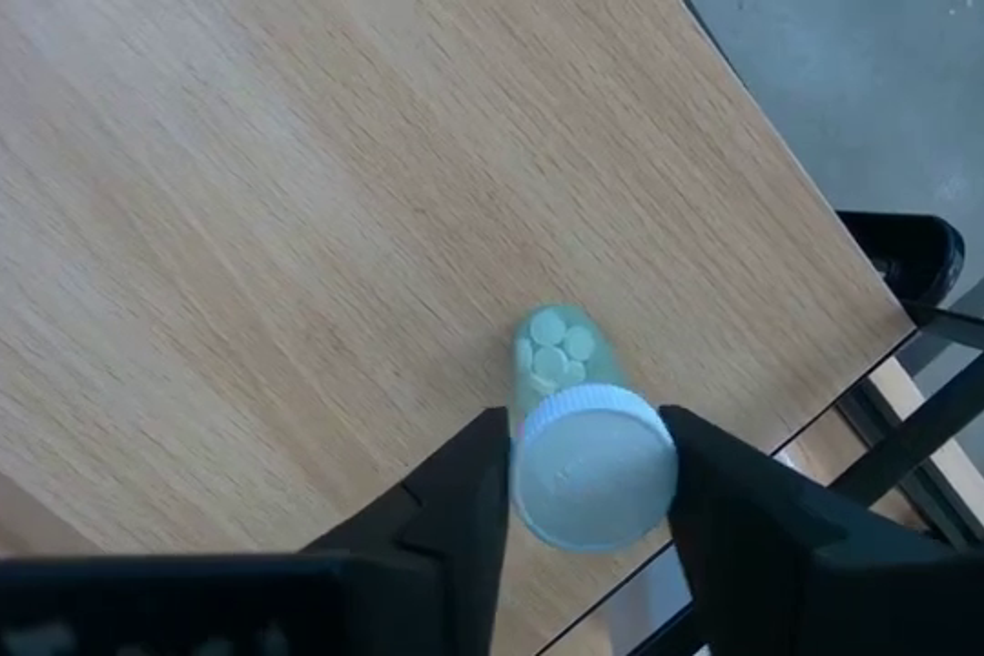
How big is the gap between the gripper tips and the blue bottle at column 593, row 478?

2.1 centimeters

